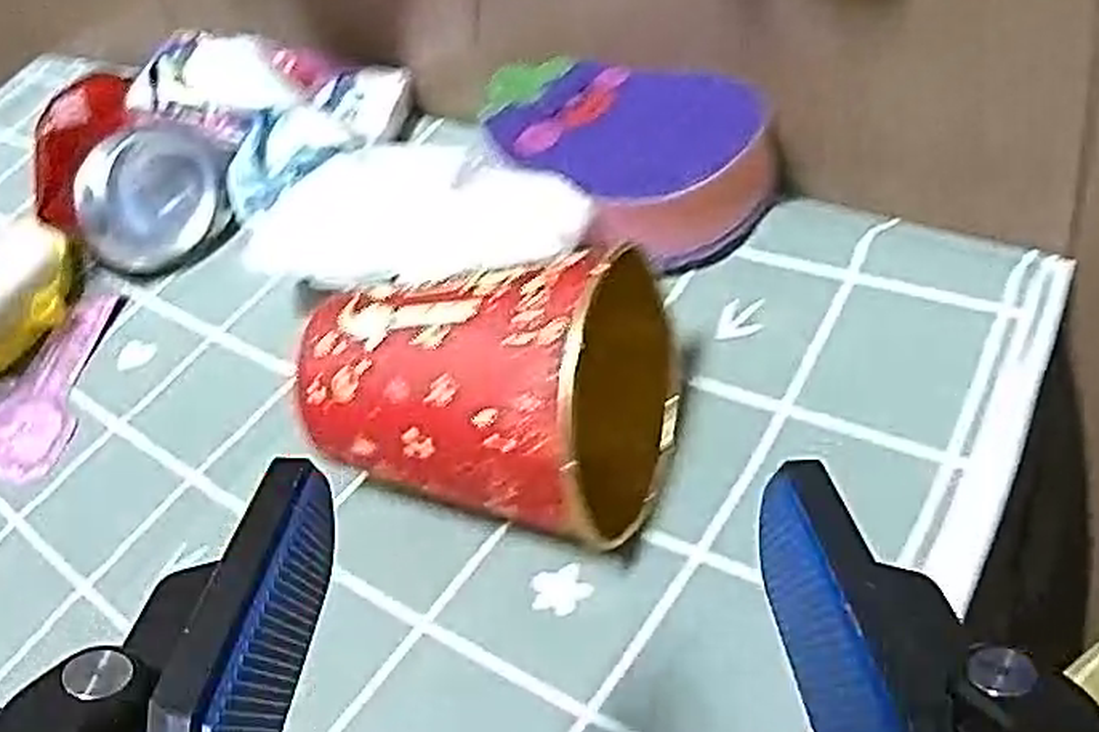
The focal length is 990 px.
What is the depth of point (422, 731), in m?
0.207
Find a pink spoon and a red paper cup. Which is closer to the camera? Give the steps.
Pink spoon: at (16, 430), depth ≈ 31.8 cm
Red paper cup: at (515, 394), depth ≈ 21.3 cm
Compare the depths: 21.3 < 31.8
Closer: red paper cup
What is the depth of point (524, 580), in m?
0.236
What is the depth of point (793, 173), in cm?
32.8
